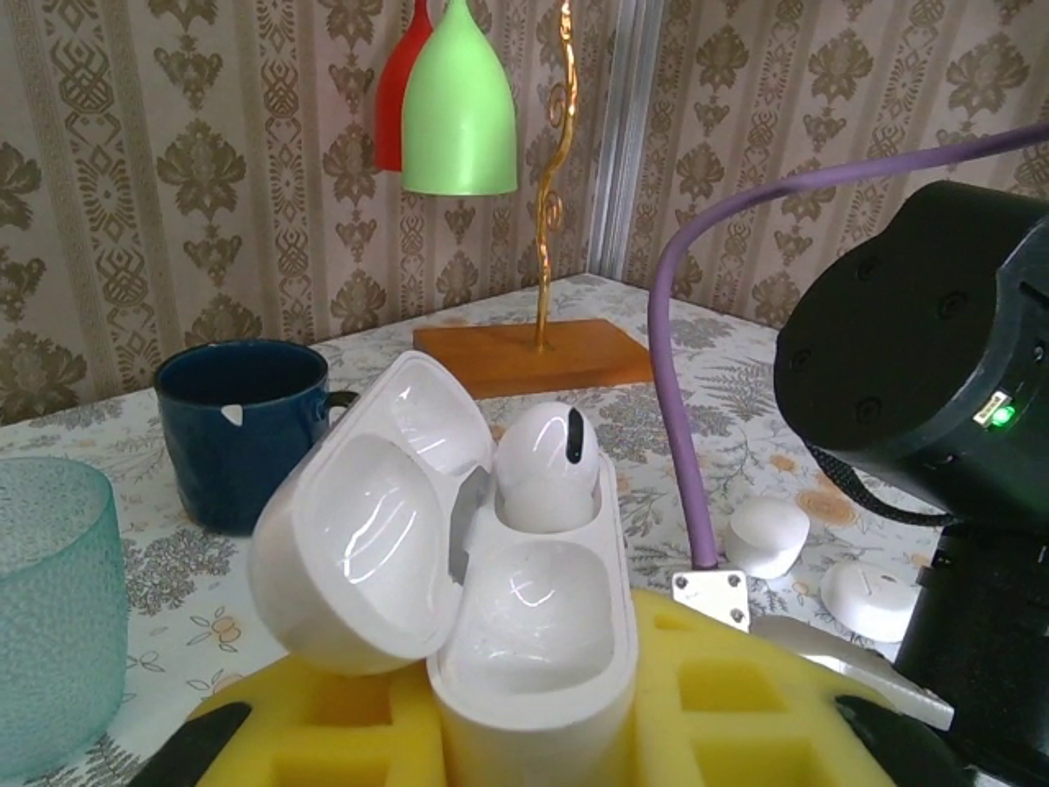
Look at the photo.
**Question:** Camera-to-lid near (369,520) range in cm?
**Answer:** 6.4 cm

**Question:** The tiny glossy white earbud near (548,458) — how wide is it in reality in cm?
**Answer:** 1.5 cm

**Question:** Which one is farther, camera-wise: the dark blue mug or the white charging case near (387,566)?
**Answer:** the dark blue mug

